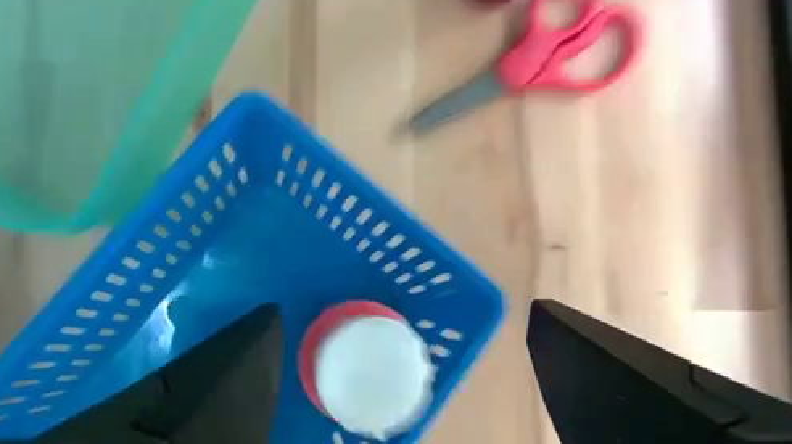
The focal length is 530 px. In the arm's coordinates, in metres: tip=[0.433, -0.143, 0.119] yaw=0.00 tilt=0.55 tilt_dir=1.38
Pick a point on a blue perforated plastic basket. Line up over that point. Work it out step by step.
Blue perforated plastic basket: pixel (245, 235)
Where the gripper would land: (407, 331)
Error right in the picture ~ -0.050 m
Error up in the picture ~ 0.039 m
Picture right, in the arm's axes = (cos(yaw), sin(yaw)) = (cos(0.00), sin(0.00)) = (1.000, 0.000)
Picture up, in the arm's axes = (-sin(yaw), cos(yaw)) = (0.000, 1.000)
Move = error right * picture right + error up * picture up = -0.050 * (1.000, 0.000) + 0.039 * (0.000, 1.000) = (-0.050, 0.039) m
New position = tip + move = (0.433, -0.143) + (-0.050, 0.039) = (0.383, -0.104) m
Distance to move = sqrt((-0.050)**2 + 0.039**2) = 0.063 m
Lined up to begin with (within 0.02 m)? 0.063 >= 0.02, so no
